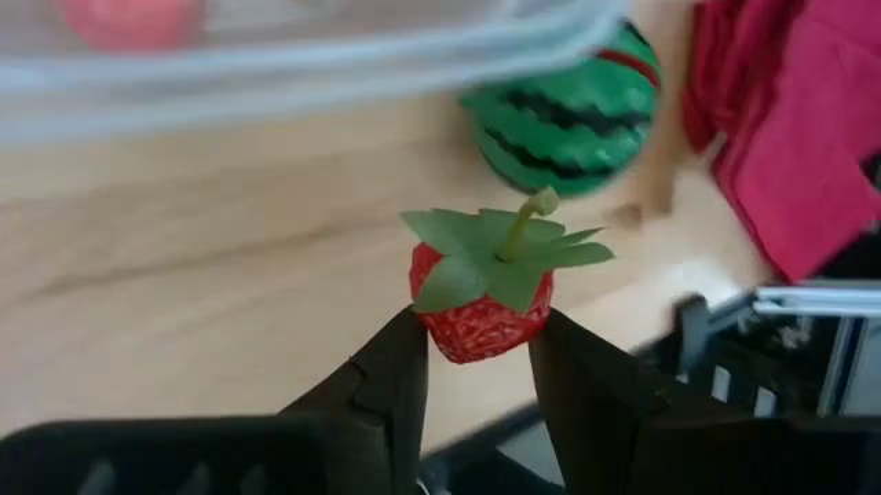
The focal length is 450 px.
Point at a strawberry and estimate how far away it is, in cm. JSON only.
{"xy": [487, 255], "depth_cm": 8.8}
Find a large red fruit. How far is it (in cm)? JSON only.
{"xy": [482, 329], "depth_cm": 8.5}
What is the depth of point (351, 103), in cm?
14.6
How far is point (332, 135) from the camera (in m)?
0.145
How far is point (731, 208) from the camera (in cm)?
27.9
